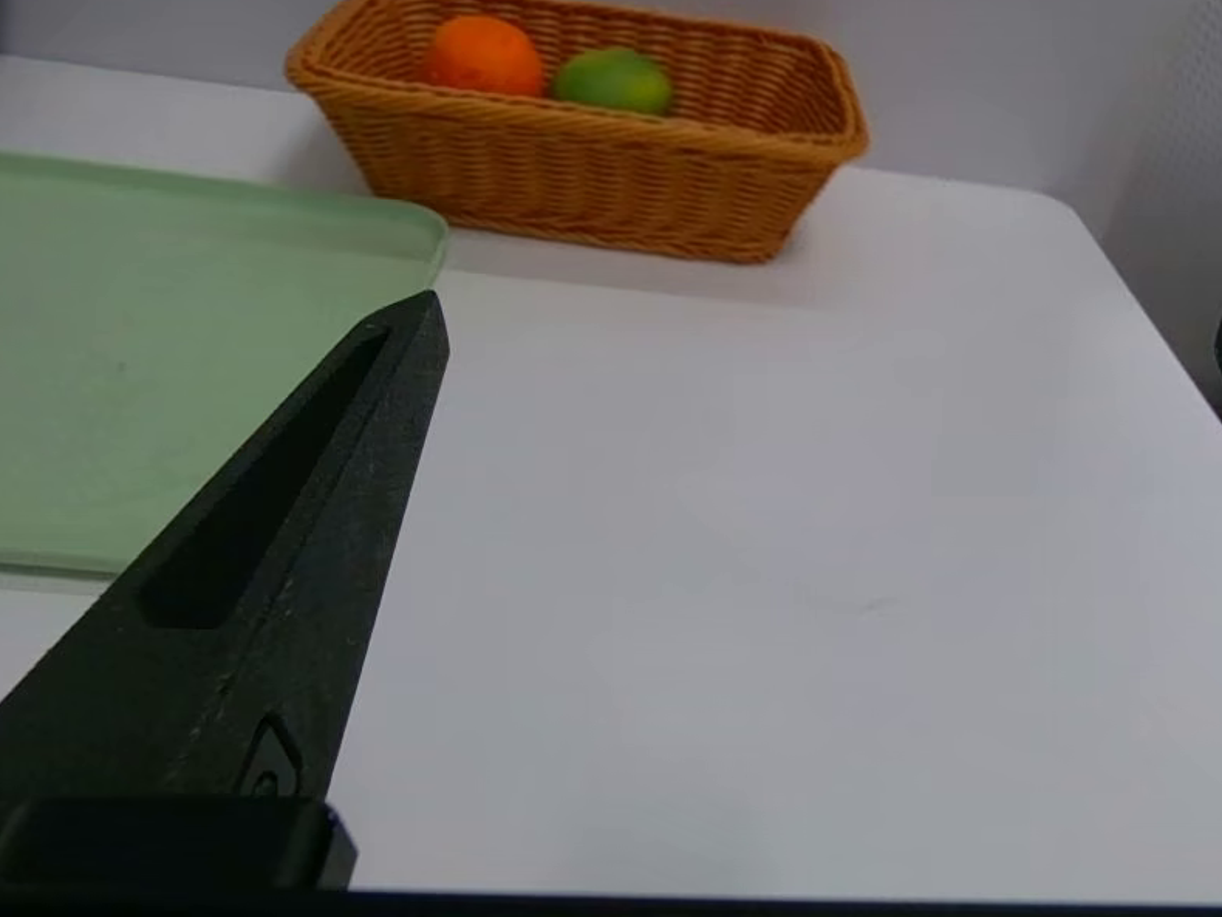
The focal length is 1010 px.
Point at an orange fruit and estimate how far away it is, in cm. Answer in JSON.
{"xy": [481, 56], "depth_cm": 54.9}
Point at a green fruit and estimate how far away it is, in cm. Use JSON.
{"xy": [613, 79], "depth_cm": 56.8}
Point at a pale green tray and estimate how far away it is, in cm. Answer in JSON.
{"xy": [34, 323], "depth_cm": 41.3}
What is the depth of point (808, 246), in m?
0.586
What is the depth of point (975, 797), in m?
0.308
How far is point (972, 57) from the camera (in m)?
0.661
